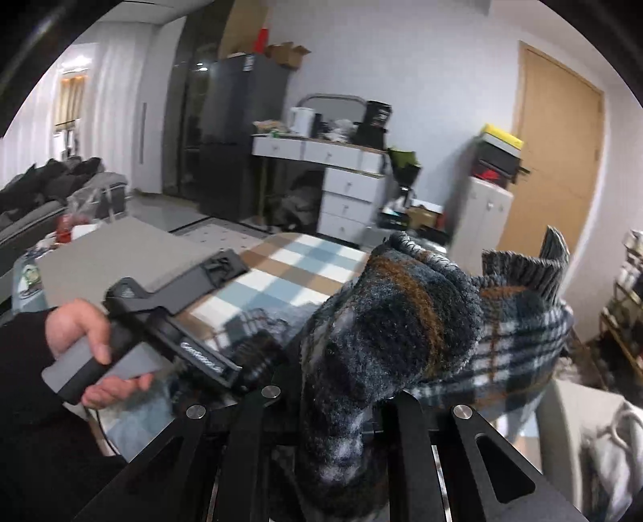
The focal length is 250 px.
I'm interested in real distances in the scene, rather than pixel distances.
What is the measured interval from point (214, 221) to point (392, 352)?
208.8cm

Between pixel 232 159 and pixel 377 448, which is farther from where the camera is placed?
pixel 232 159

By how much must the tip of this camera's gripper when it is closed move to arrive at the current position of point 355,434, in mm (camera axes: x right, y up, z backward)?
(8, -15, 61)

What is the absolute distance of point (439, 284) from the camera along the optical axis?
0.07 meters

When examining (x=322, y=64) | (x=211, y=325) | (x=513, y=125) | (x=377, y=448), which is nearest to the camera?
(x=377, y=448)

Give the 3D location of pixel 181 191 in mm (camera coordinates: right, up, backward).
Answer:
(-1476, 857, -2045)

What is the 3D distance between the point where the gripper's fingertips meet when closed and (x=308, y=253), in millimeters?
520

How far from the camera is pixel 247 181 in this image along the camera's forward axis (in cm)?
171.1

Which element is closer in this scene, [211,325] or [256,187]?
[211,325]

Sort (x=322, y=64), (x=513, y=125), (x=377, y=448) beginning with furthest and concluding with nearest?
(x=322, y=64) > (x=513, y=125) > (x=377, y=448)

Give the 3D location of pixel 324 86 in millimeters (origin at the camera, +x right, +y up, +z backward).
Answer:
(-34, 1540, -1564)

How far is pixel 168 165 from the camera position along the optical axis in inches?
76.53

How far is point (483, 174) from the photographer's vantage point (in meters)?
1.20

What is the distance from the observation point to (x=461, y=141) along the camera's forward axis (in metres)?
1.42

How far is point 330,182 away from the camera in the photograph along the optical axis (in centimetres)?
148.3

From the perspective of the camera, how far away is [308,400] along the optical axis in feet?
0.24

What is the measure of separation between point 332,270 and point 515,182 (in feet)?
5.71

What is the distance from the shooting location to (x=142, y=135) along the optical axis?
184.0 cm

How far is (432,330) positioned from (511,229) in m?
2.06

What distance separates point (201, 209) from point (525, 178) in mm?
2675

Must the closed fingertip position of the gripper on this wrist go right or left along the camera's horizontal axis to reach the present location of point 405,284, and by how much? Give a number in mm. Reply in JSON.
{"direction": "right", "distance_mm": 23}

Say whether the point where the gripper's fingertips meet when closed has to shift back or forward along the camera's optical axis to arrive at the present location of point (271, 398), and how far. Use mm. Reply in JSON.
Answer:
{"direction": "back", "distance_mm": 52}

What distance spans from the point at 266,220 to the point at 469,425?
1978mm

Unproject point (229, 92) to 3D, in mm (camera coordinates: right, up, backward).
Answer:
(-732, 1360, -1337)

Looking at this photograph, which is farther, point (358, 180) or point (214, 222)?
point (214, 222)

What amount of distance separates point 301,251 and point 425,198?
146.2 centimetres

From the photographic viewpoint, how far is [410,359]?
0.224 feet
